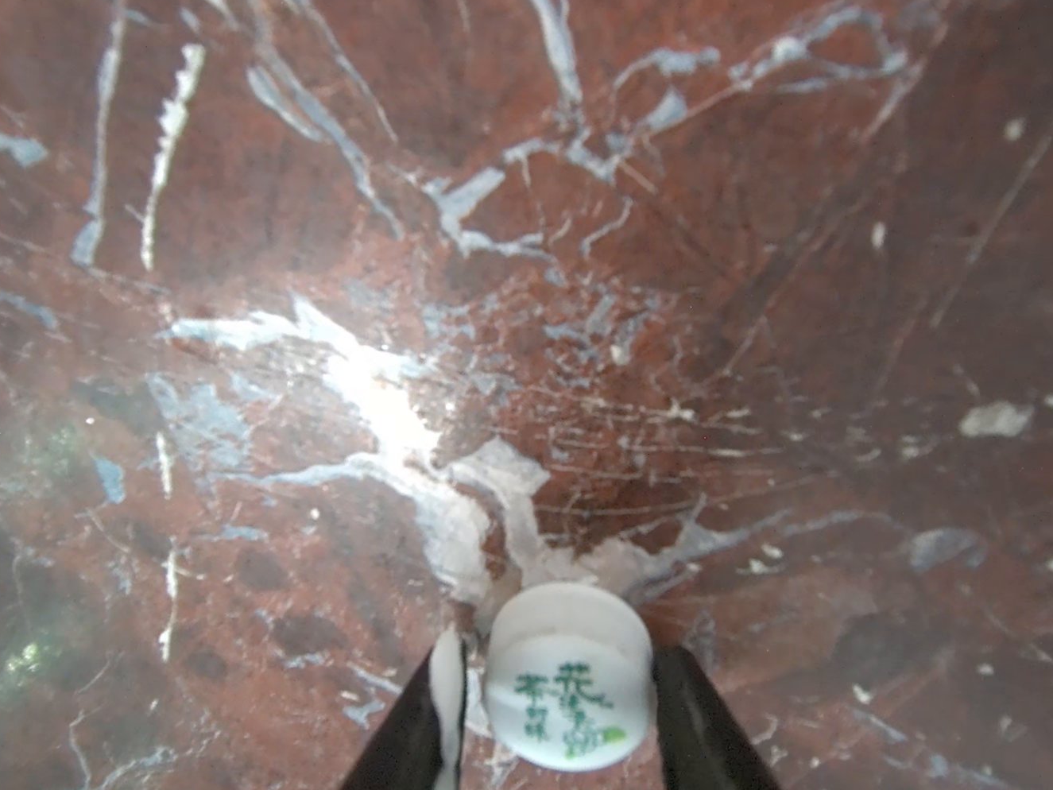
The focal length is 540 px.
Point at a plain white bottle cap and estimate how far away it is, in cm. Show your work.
Pixel: (570, 700)
Endpoints: (485, 677), (651, 677)
Size in pixels = 651 − 485 = 166 px
True size ≈ 2.8 cm
Distance = focal length × true size / size in pixels = 540 × 2.8 / 166 = 9.1 cm
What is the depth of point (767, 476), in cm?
8.6
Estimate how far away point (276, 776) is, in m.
0.121
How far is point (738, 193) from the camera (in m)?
0.072
